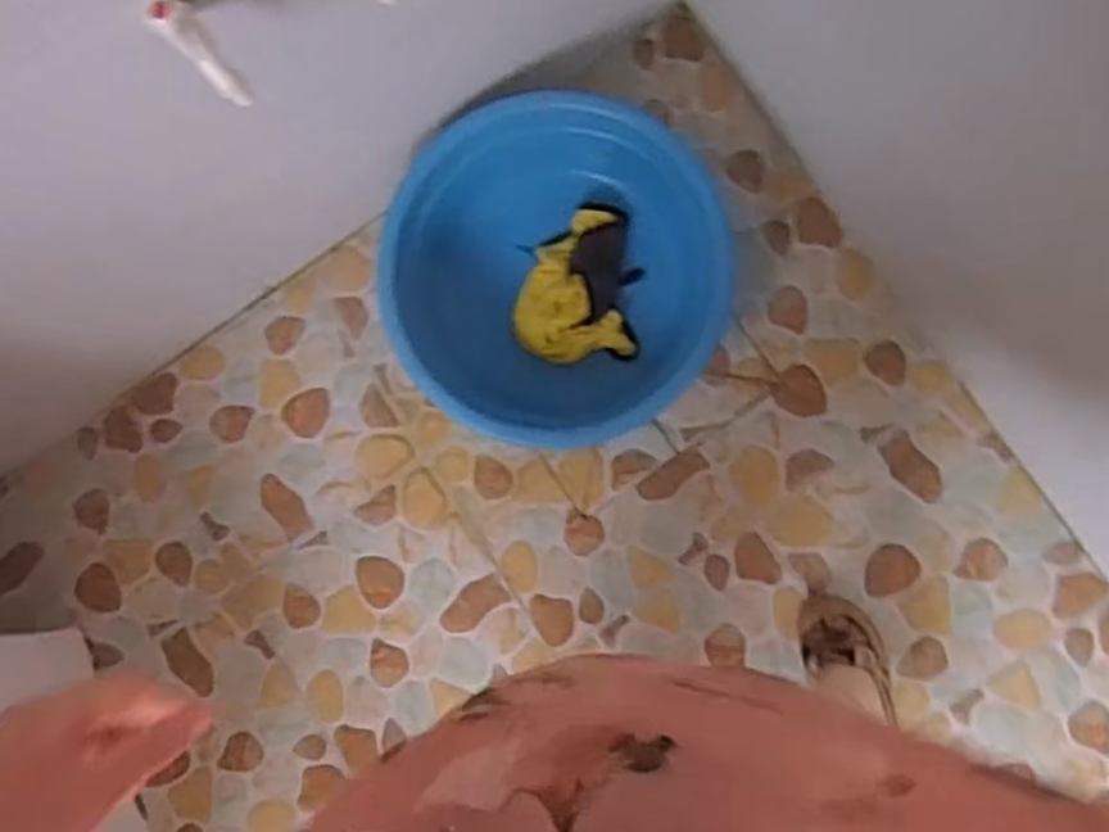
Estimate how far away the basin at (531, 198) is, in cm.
119.0
